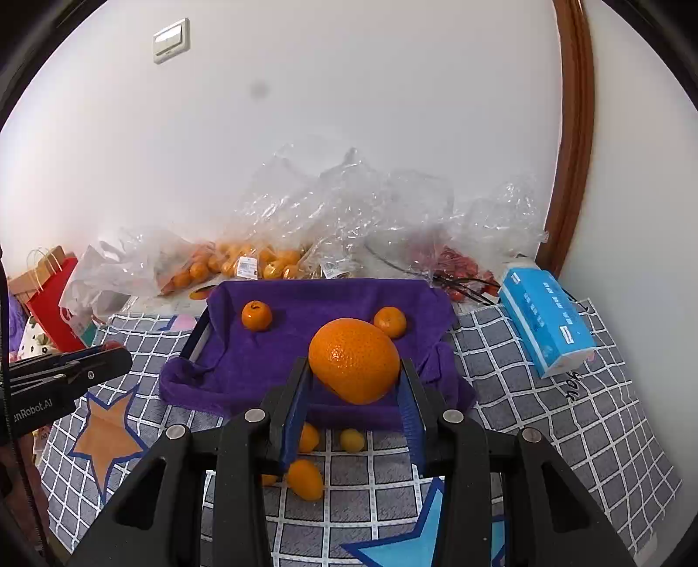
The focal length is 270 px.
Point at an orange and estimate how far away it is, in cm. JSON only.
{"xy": [352, 357], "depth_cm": 10.4}
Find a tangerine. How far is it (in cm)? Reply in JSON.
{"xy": [255, 313], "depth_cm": 34.5}
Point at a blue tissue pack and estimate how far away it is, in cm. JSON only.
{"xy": [558, 341], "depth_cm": 24.6}
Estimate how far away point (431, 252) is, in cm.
37.6
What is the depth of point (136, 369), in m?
0.31
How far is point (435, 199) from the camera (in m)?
0.31
